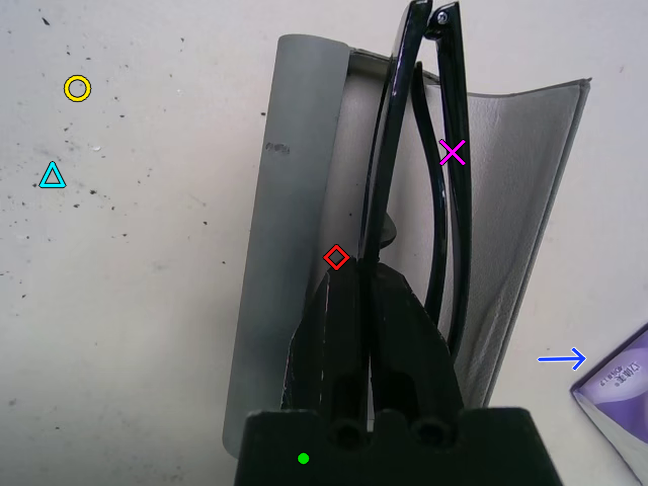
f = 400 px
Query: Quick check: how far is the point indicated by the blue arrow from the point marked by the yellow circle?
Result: Roughly 25.0 centimeters
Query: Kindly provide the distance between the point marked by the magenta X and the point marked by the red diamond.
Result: Roughly 5.8 centimeters
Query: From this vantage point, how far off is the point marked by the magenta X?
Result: Roughly 12.5 centimeters
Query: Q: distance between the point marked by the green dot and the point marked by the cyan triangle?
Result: Roughly 13.0 centimeters
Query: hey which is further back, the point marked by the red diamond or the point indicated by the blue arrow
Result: The point indicated by the blue arrow
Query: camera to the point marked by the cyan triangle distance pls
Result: Roughly 13.4 centimeters
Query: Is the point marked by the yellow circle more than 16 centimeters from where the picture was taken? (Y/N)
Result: N
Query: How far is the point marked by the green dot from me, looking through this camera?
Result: Roughly 5.6 centimeters
